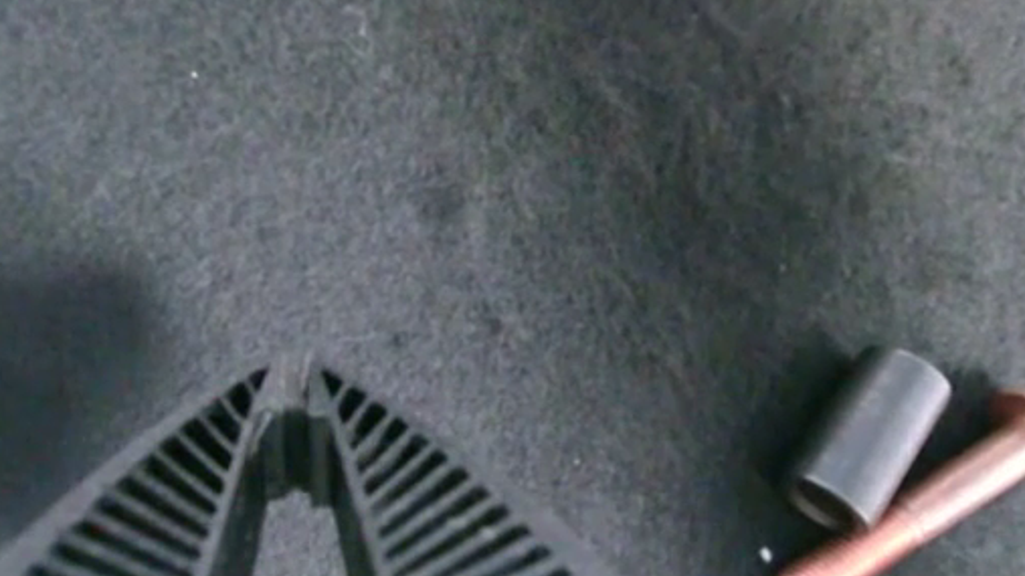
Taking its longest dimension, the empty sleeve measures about 3.6 centimetres.
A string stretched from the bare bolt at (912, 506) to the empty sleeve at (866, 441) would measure 1.8 centimetres.
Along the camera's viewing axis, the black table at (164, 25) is 15.7 centimetres out.
